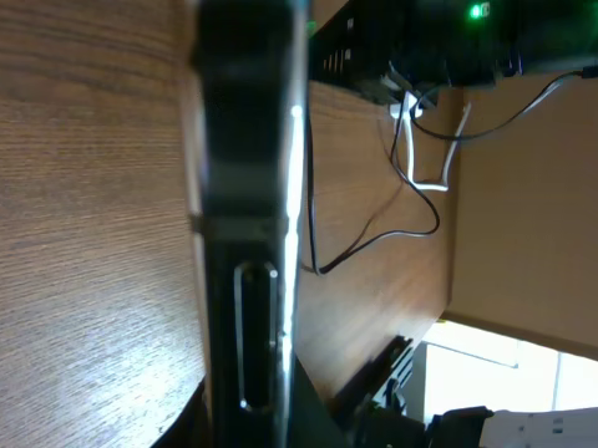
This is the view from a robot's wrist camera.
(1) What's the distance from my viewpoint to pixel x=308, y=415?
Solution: 63mm
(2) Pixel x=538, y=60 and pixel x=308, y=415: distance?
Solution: 240mm
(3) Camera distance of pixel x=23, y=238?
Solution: 169mm
